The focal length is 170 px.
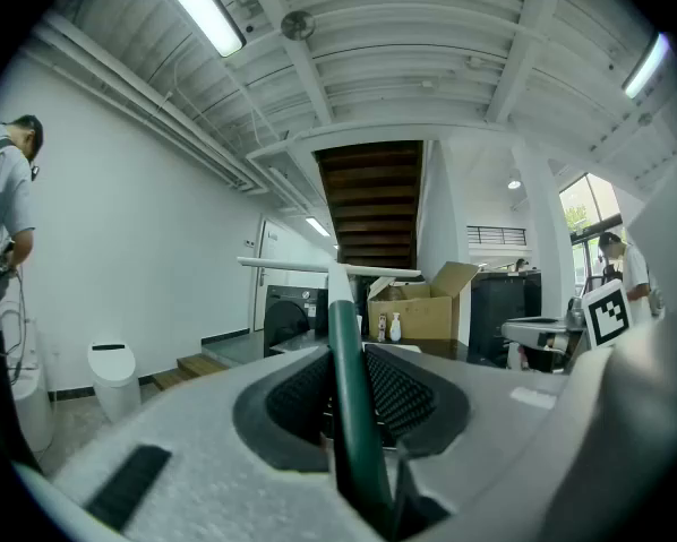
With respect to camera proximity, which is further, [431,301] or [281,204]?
[281,204]

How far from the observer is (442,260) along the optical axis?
159.3 cm

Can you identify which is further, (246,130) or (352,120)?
(246,130)

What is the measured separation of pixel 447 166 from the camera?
125.1cm

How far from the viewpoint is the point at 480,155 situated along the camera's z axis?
199.4 cm

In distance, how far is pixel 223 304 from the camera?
2129 millimetres

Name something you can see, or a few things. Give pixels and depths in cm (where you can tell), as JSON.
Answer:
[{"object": "dark machine", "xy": [284, 316], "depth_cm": 148.5}, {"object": "cardboard box", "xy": [427, 307], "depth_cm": 99.0}, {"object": "squeegee", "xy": [340, 318], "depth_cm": 11.7}, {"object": "white bin", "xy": [113, 376]}]

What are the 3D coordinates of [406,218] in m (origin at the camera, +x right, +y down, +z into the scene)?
(1.029, -0.783, 2.395)

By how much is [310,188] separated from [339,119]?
1.47 m

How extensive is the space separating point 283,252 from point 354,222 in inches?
67.30

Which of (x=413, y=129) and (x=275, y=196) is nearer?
(x=413, y=129)

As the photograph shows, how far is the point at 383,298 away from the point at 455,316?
2.002ft

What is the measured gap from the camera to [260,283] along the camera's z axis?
286.4 centimetres

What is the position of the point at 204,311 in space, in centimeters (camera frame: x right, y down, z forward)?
(-168.8, 52.3, 182.4)

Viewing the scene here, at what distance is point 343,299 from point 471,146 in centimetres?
333.4

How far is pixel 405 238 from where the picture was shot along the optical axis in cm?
259.8

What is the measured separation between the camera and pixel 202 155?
4.713 ft

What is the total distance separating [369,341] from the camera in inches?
39.40
